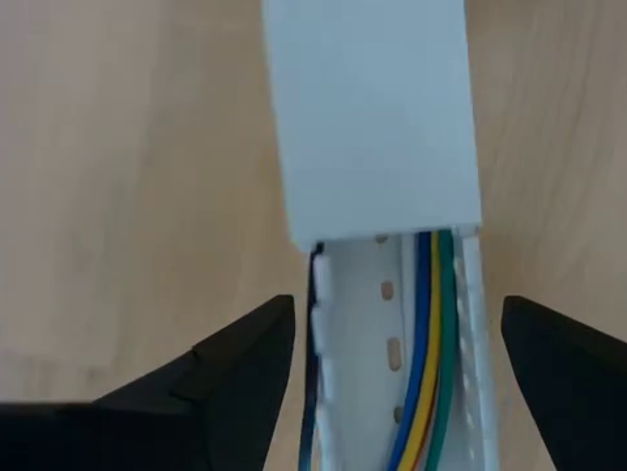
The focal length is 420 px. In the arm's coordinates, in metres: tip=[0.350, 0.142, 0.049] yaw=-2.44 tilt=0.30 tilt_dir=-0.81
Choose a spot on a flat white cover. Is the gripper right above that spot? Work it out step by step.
Flat white cover: pixel (372, 118)
Spot straight below the gripper: (397, 286)
Offset right in the image ≈ -0.008 m
Offset up in the image ≈ 0.048 m
Image right, in the arm's axes = (cos(yaw), sin(yaw)) = (cos(-2.44), sin(-2.44)) = (-0.764, -0.645)
Image up, in the arm's axes = (-sin(yaw), cos(yaw)) = (0.645, -0.764)
Move = offset right * image right + offset up * image up = -0.008 * (-0.764, -0.645) + 0.048 * (0.645, -0.764) = (0.037, -0.032) m
New position = tip + move = (0.350, 0.142) + (0.037, -0.032) = (0.387, 0.110) m
Distance to move = sqrt(0.037^2 + (-0.032)^2) = 0.049 m
Lined up (within 0.02 m)? 0.049 >= 0.02, so no
